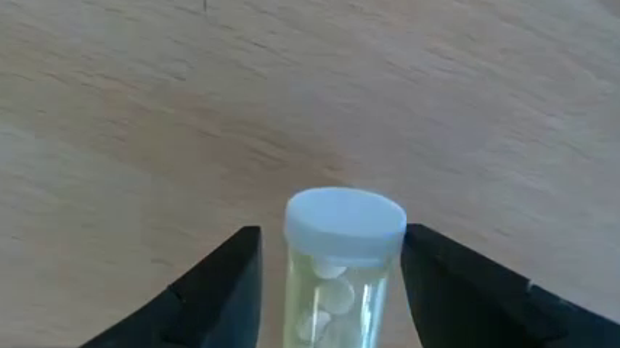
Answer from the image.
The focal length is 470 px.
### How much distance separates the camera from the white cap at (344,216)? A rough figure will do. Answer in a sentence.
That's 11 cm.

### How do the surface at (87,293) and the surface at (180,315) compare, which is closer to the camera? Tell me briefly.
The surface at (180,315), I think.

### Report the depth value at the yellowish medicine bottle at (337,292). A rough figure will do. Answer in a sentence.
The depth is 11 cm.

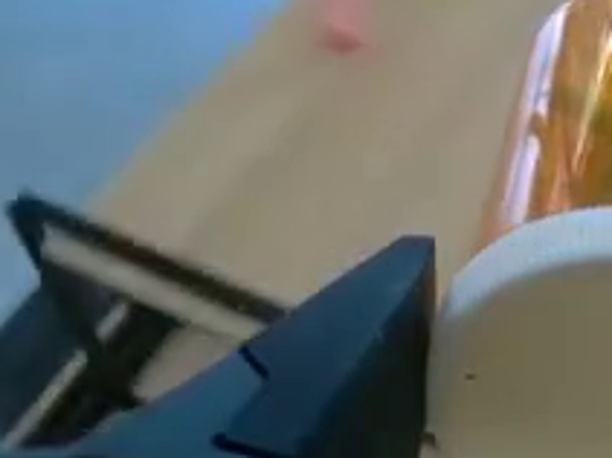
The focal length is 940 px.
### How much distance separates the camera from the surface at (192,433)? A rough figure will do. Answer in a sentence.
That's 7 cm.

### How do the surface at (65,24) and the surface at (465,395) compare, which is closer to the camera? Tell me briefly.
The surface at (465,395), I think.

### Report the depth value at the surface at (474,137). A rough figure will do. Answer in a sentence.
The depth is 46 cm.

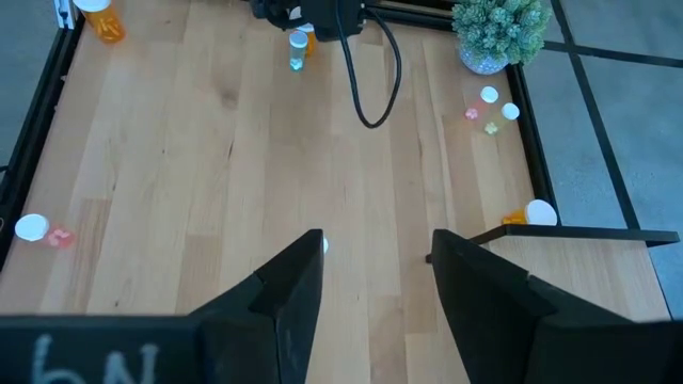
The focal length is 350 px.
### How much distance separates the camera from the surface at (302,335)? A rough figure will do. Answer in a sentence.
That's 8 cm.

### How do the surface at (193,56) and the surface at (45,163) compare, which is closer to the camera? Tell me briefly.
The surface at (45,163), I think.

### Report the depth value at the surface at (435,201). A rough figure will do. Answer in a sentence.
The depth is 53 cm.

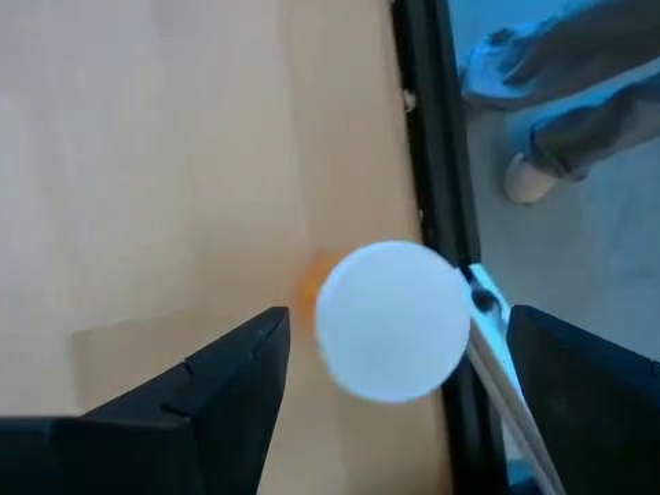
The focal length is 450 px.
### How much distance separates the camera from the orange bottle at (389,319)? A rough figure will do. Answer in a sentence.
That's 12 cm.

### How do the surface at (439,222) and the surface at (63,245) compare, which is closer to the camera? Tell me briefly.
The surface at (63,245), I think.

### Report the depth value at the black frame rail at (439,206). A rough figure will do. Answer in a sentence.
The depth is 20 cm.

